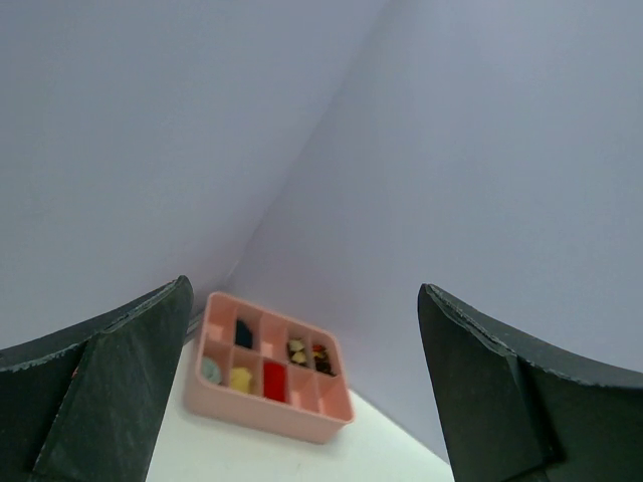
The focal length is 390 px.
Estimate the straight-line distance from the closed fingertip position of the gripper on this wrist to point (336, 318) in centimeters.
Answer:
76.2

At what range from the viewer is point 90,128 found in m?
0.316

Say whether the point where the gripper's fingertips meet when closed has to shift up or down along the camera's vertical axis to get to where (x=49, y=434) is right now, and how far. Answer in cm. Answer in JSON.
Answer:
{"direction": "down", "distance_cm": 1.7}

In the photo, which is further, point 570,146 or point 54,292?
point 570,146

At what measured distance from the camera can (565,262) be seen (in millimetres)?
713

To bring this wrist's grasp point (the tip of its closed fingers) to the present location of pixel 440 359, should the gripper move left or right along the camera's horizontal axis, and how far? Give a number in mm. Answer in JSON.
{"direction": "right", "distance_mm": 44}

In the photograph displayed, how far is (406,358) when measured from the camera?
863 millimetres

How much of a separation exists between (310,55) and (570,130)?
45.3 centimetres

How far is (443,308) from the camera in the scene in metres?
0.121

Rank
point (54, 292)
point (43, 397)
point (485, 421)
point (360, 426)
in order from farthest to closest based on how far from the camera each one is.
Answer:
1. point (360, 426)
2. point (54, 292)
3. point (485, 421)
4. point (43, 397)

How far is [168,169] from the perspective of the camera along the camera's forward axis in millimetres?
442

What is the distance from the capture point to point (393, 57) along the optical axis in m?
0.721

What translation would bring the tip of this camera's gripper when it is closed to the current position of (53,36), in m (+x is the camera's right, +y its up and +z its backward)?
(-0.164, 0.150, -0.099)

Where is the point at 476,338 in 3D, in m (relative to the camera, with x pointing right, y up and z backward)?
(0.038, -0.023, -0.095)

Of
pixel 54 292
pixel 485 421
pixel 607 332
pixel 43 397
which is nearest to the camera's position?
pixel 43 397

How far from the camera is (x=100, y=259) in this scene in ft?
1.428

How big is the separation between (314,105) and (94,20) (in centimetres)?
48.3

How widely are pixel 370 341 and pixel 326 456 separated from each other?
0.256 m

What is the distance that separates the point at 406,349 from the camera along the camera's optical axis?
2.813 feet

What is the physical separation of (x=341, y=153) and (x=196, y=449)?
0.584 m

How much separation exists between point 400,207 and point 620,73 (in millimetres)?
410

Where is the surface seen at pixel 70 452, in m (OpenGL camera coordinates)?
(-0.050, -0.042, -0.078)

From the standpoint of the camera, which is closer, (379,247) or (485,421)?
(485,421)

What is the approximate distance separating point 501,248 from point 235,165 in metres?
0.512

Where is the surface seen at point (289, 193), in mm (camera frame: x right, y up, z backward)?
(-65, 109, -851)

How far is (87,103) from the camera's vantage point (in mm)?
299

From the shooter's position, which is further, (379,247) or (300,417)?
(379,247)
